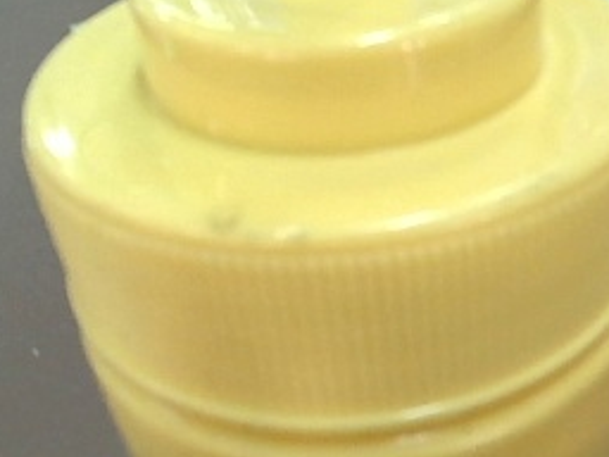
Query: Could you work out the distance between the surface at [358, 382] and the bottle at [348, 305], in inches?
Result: approx. 0.3 inches
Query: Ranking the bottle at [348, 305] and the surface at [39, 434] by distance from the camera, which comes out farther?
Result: the surface at [39, 434]
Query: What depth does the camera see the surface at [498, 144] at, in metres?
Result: approx. 0.067 metres
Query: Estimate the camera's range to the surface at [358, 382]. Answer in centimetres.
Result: approx. 7.0 centimetres
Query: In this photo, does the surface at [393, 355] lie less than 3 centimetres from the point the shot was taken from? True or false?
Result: false
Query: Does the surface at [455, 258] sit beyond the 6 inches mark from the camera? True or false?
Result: false
